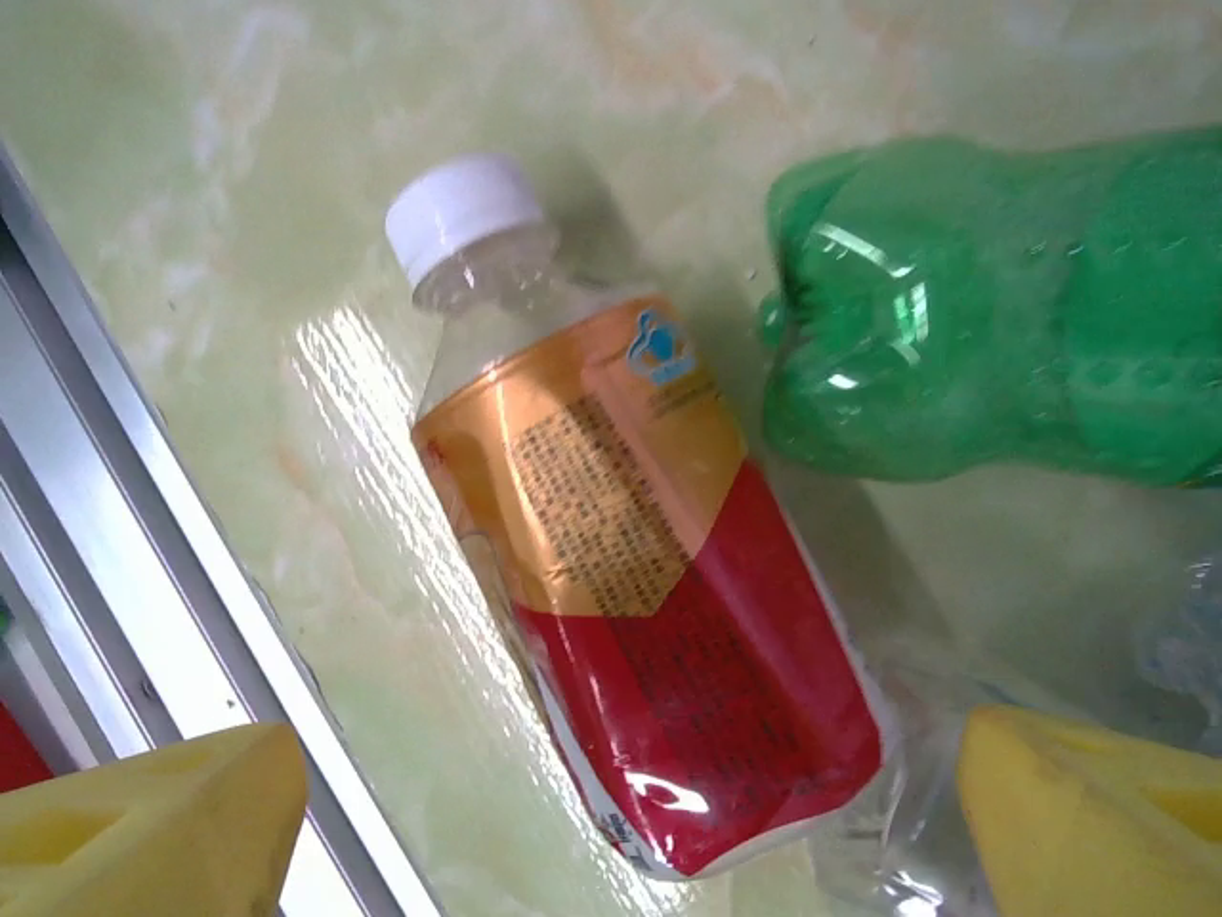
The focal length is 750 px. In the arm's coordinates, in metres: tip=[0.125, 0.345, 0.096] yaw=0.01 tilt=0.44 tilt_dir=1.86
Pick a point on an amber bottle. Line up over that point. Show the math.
Amber bottle: pixel (650, 612)
Spot straight below the gripper: (649, 688)
Gap right in the picture ≈ 0.001 m
Gap up in the picture ≈ 0.012 m
Picture right, in the arm's axes = (cos(yaw), sin(yaw)) = (cos(0.01), sin(0.01)) = (1.000, 0.010)
Picture up, in the arm's axes = (-sin(yaw), cos(yaw)) = (-0.010, 1.000)
Move = gap right · picture right + gap up · picture up = 0.001 · (1.000, 0.010) + 0.012 · (-0.010, 1.000) = (0.001, 0.012) m
Target = tip + move = (0.125, 0.345) + (0.001, 0.012) = (0.126, 0.357) m
Length of the move = √(0.001² + 0.012²) = 0.012 m
Lined up already (within 0.02 m)? 0.012 < 0.02, so yes
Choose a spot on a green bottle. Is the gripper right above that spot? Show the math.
Green bottle: pixel (1012, 365)
Spot straight below the gripper: (649, 688)
Gap right in the picture ≈ 0.058 m
Gap up in the picture ≈ 0.049 m
Picture right, in the arm's axes = (cos(yaw), sin(yaw)) = (cos(0.01), sin(0.01)) = (1.000, 0.010)
Picture up, in the arm's axes = (-sin(yaw), cos(yaw)) = (-0.010, 1.000)
Move = gap right · picture right + gap up · picture up = 0.058 · (1.000, 0.010) + 0.049 · (-0.010, 1.000) = (0.058, 0.050) m
Target = tip + move = (0.125, 0.345) + (0.058, 0.050) = (0.183, 0.395) m
Length of the move = √(0.058² + 0.050²) = 0.077 m
Lined up (within 0.02 m)? 0.077 ≥ 0.02, so no
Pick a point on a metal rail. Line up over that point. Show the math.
Metal rail: pixel (115, 554)
Spot straight below the gripper: (649, 688)
Gap right in the picture ≈ -0.145 m
Gap up in the picture ≈ 0.013 m
Picture right, in the arm's axes = (cos(yaw), sin(yaw)) = (cos(0.01), sin(0.01)) = (1.000, 0.010)
Picture up, in the arm's axes = (-sin(yaw), cos(yaw)) = (-0.010, 1.000)
Move = gap right · picture right + gap up · picture up = -0.145 · (1.000, 0.010) + 0.013 · (-0.010, 1.000) = (-0.145, 0.012) m
Target = tip + move = (0.125, 0.345) + (-0.145, 0.012) = (-0.020, 0.357) m
Length of the move = √((-0.145)² + 0.012²) = 0.145 m
Lined up already (within 0.02 m)? 0.145 ≥ 0.02, so no
